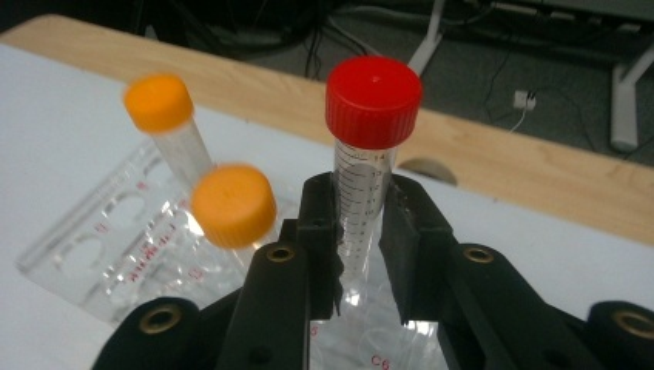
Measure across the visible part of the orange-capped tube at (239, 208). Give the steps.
Real size ≈ 2.1 cm
Opposite edges: (209, 239), (267, 180)
Apparent size = √((267 − 209)² + (239 − 180)²) = 83 px
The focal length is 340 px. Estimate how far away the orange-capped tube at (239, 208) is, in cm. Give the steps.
Distance from the camera = focal length × real size / apparent size = 340 × 2.1 / 83 = 8.6 cm
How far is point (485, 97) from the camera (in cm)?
128.5
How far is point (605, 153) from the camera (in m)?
1.10
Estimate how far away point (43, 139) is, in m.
0.28
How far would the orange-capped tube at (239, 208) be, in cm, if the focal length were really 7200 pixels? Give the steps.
Distance from the camera = focal length × real size / apparent size = 7200 × 2.1 / 83 = 182.2 cm
